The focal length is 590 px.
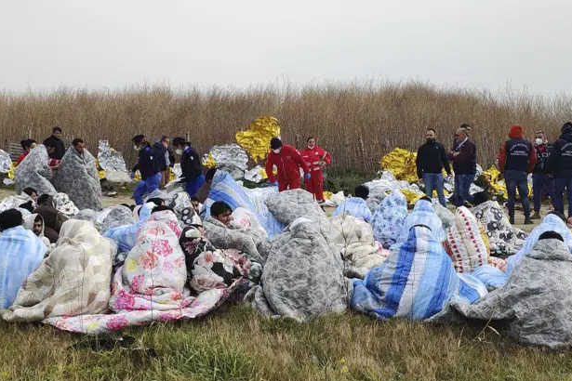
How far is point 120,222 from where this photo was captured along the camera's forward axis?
7004 millimetres

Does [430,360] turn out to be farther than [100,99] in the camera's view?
No

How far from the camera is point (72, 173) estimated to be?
983cm

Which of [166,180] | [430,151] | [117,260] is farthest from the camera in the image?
[166,180]

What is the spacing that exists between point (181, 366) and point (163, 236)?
149cm

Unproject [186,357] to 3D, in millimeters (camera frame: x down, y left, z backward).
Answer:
(1033, 609, -3694)

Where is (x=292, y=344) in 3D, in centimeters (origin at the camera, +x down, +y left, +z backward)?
(103, -5, -393)

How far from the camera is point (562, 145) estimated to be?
28.0ft

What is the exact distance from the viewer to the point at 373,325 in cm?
425

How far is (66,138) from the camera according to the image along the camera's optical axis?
2177 centimetres

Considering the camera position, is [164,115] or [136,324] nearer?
[136,324]

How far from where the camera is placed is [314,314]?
4500mm

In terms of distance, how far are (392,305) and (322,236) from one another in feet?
2.56

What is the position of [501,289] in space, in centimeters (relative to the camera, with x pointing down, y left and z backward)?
(71, -154, -405)

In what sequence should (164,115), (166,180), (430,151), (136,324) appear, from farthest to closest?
1. (164,115)
2. (166,180)
3. (430,151)
4. (136,324)

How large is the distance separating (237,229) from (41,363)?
2.65m

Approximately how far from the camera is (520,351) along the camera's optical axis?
3.66 meters

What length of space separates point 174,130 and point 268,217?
14330 millimetres

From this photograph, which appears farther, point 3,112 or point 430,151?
point 3,112

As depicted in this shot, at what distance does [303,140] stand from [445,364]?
15.9m

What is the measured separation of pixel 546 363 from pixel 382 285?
1.47m

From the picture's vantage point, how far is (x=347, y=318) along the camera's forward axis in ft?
14.6

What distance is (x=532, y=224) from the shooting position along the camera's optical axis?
9621mm
